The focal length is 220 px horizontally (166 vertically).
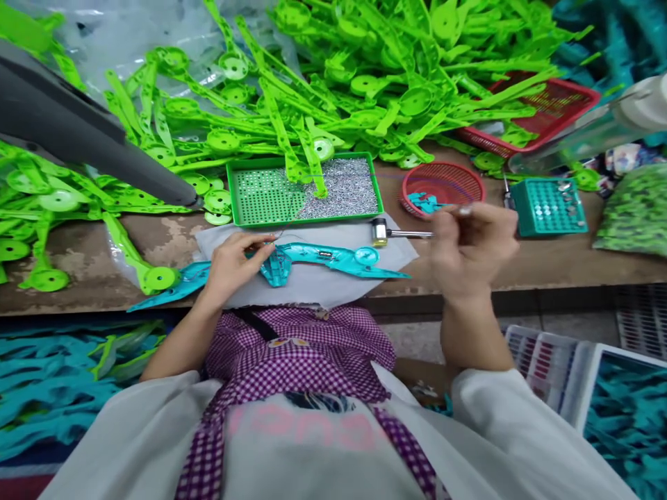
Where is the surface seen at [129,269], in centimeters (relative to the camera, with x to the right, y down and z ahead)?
(-32.1, 4.2, 30.8)

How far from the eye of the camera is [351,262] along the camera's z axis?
0.383 metres

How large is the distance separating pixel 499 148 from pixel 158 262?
655 millimetres

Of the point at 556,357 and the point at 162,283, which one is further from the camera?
the point at 556,357

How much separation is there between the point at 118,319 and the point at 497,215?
0.988 metres

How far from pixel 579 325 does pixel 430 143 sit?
5.592 feet

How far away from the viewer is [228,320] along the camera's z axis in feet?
1.434

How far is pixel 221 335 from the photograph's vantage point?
0.391 m

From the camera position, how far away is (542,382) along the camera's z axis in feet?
3.142

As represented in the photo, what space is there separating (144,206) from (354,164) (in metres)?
0.370

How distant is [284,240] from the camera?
0.369 meters

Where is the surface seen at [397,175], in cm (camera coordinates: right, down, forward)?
(11.7, -18.6, 43.8)

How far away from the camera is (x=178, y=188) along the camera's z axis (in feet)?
0.628

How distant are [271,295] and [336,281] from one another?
0.112 meters

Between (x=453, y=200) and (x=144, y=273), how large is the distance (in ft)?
1.808

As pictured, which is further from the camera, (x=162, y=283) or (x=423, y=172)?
(x=423, y=172)

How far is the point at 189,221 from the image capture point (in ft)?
1.162

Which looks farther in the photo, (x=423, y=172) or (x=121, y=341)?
(x=121, y=341)

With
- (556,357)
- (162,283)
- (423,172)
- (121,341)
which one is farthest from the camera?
(556,357)

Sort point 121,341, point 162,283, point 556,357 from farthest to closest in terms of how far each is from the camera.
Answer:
1. point 556,357
2. point 121,341
3. point 162,283

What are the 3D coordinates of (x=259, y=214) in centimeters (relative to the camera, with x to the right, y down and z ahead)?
(-12.9, -8.0, 36.7)

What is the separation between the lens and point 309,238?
1.243 feet

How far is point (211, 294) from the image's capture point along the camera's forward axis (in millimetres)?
267
